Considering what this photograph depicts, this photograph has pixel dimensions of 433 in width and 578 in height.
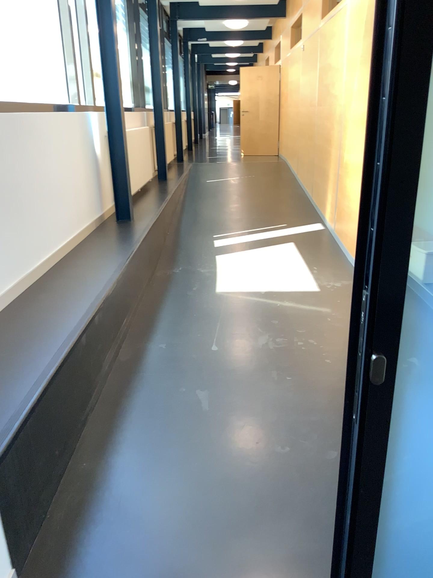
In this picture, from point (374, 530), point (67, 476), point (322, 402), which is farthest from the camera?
point (322, 402)

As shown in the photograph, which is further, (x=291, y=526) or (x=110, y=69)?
(x=110, y=69)

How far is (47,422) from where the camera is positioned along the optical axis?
75.9 inches

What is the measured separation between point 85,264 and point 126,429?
1.48 m

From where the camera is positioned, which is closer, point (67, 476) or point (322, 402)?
point (67, 476)

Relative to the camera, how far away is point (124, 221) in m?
4.85

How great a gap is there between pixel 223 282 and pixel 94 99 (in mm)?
2098

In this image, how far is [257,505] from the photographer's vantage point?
1.95 m

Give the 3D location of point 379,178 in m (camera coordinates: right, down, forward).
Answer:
(0.31, -0.20, 0.91)

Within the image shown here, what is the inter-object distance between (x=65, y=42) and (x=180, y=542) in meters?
3.95

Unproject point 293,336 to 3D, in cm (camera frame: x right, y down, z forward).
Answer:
(55, 38, 340)

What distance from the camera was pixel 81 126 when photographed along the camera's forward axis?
4227mm

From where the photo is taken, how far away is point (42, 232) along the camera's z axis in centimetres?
329

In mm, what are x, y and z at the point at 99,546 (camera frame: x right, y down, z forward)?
(-433, 981, 1785)

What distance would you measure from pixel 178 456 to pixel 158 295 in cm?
209

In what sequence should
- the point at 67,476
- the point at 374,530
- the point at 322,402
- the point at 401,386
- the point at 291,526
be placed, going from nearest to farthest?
the point at 401,386
the point at 374,530
the point at 291,526
the point at 67,476
the point at 322,402

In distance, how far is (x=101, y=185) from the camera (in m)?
4.73

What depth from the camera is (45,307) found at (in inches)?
107

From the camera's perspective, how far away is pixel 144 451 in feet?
7.47

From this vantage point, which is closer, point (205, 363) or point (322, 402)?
point (322, 402)

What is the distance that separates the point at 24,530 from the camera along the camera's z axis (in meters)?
1.74

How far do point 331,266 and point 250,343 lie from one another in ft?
6.01

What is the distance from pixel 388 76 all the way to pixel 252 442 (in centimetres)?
187
